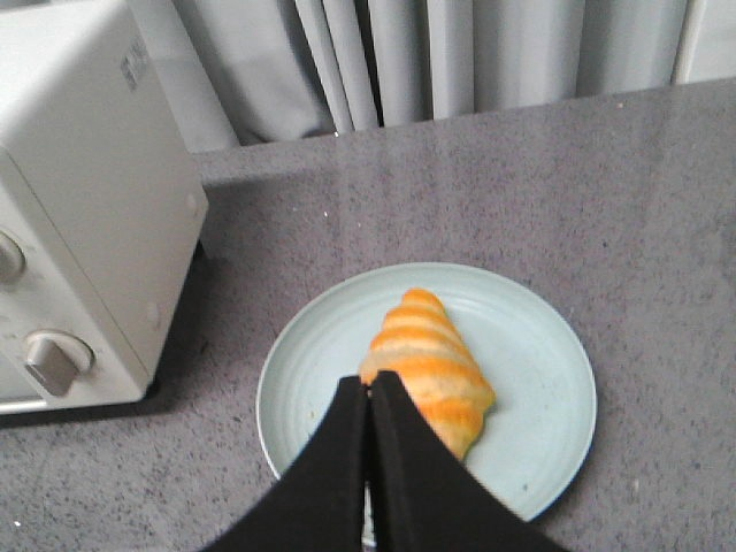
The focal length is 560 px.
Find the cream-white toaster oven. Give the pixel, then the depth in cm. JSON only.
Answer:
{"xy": [81, 207], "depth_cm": 30.3}

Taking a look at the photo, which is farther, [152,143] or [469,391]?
[152,143]

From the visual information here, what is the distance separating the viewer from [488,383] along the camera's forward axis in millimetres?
324

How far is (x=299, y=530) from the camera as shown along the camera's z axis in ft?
0.209

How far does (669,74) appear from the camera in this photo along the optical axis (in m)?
0.616

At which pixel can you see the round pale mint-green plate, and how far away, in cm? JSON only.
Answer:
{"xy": [312, 368], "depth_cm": 38.5}

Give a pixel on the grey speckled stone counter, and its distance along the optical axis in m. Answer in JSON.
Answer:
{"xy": [598, 196], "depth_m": 0.488}

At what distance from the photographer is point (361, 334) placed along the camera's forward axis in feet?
1.321

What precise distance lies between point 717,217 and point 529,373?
220 millimetres

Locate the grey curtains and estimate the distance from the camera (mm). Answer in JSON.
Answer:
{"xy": [460, 52], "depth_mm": 573}

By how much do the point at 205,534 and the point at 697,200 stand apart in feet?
1.439

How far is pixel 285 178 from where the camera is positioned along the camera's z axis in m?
0.580

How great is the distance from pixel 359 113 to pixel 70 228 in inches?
15.43

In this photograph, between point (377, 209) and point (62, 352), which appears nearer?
point (62, 352)

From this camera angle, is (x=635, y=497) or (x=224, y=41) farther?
(x=224, y=41)

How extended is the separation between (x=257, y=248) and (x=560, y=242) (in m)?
0.258

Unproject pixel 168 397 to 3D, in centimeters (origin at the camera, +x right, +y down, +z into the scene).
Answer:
(-14.0, 9.2, 39.0)

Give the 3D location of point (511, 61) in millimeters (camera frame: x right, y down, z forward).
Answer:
(146, -213, 595)

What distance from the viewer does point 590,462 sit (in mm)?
314

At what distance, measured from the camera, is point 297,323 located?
0.389 meters

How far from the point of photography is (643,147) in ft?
1.743
